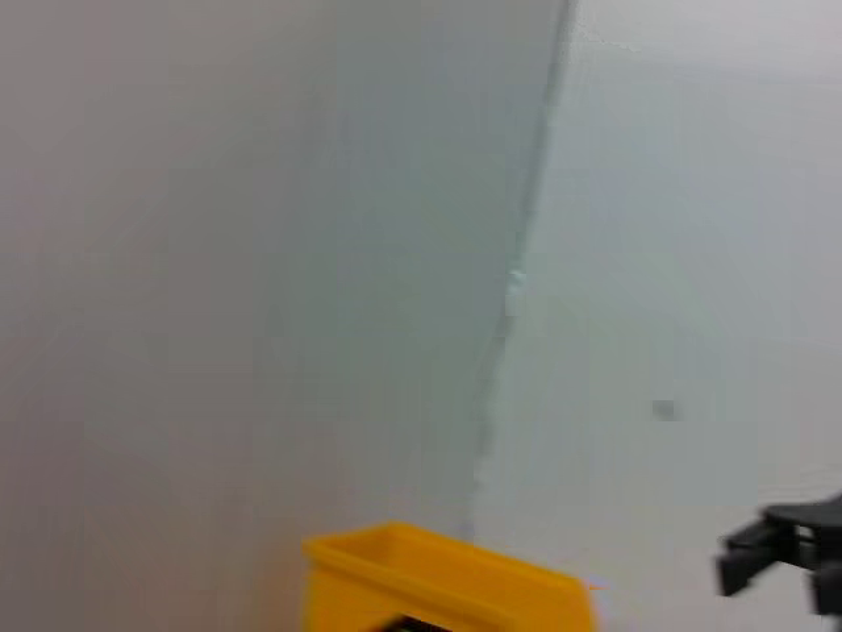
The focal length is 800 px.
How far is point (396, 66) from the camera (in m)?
0.717
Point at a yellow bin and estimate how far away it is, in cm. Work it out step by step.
Location: (378, 576)
Opposite edges: (311, 577), (570, 577)
Size in the image = 570 - 311 = 259 px
Real size: about 21.0 cm
Distance from the camera = focal length * real size / size in the image = 800 * 21.0 / 259 = 64.9 cm
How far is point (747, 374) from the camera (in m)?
0.857
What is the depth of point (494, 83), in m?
0.855
